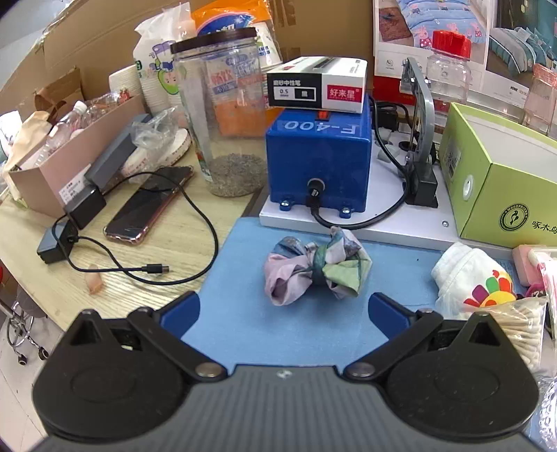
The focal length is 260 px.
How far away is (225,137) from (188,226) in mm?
111

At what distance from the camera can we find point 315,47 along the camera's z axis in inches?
14.02

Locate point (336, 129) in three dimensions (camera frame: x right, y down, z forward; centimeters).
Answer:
(4.4, -8.9, 21.2)

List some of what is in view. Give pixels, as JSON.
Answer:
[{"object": "knotted scarf", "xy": [315, 265]}]

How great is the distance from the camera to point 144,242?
0.901 feet

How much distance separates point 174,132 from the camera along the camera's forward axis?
369mm

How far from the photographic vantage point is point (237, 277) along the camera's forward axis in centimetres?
22.4

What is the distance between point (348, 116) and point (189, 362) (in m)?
0.24

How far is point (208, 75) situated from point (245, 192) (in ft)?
0.49

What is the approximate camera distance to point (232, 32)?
187 mm

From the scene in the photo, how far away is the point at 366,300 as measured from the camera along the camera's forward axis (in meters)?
0.20

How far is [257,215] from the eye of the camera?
0.29 metres

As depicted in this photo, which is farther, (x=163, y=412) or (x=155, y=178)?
(x=155, y=178)

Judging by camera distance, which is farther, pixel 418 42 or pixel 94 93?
pixel 94 93

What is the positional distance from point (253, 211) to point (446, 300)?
22.0 centimetres

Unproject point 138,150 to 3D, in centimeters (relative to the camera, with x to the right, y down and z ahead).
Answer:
(-23.7, -13.0, 35.3)

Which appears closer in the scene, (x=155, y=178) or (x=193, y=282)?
(x=193, y=282)

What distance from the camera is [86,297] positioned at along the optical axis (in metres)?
0.22
